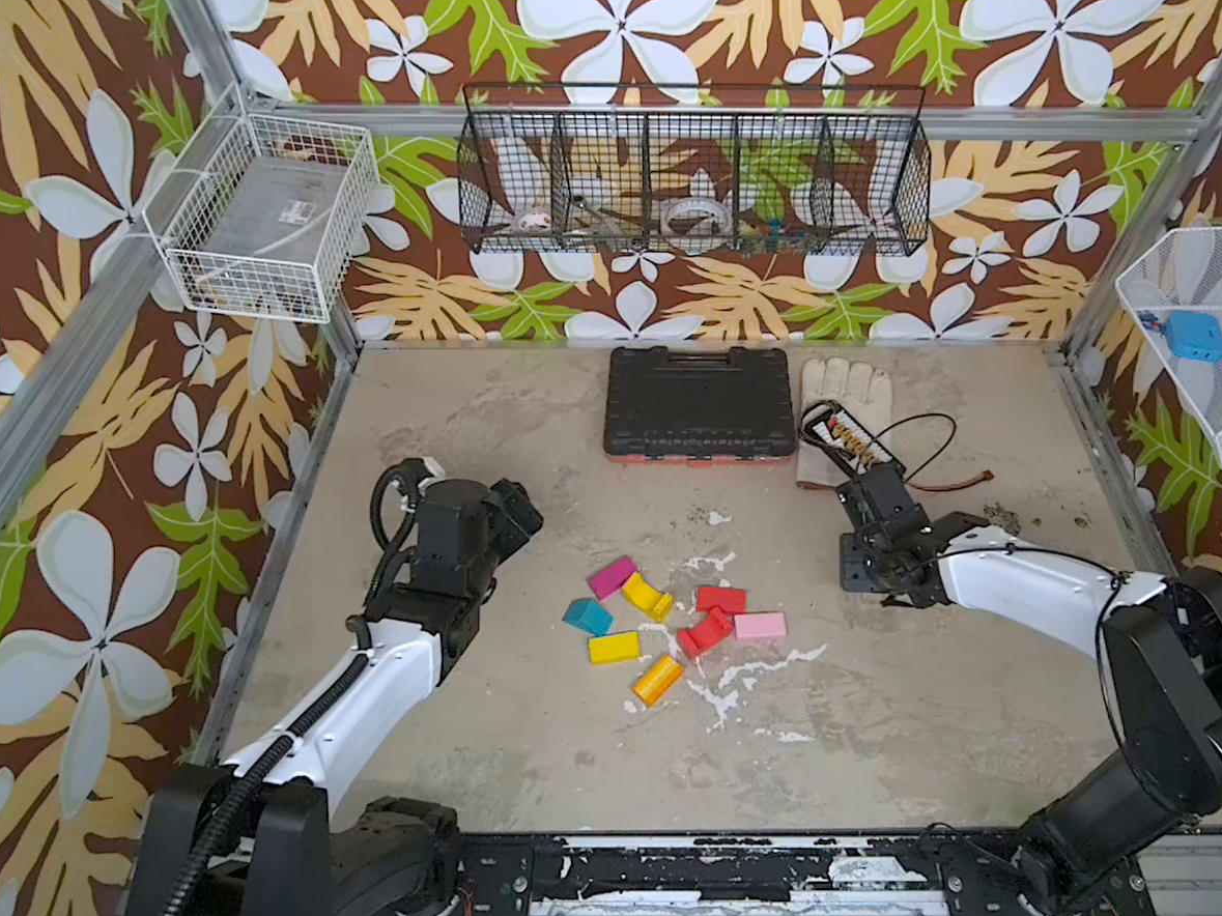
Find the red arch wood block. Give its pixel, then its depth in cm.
(691, 642), 89.4 cm
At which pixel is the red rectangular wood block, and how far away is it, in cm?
(708, 597), 95.4 cm
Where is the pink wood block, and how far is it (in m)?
(747, 626), 0.921 m
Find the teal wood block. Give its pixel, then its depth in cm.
(585, 613), 91.3 cm
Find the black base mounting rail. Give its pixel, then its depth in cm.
(508, 875), 75.8 cm
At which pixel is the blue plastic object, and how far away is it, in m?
(1192, 335), 0.874 m
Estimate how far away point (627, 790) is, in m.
0.817
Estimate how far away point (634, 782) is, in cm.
82.7
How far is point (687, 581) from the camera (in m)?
0.968
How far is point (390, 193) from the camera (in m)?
1.046
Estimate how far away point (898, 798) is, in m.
0.813
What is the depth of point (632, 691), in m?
0.875
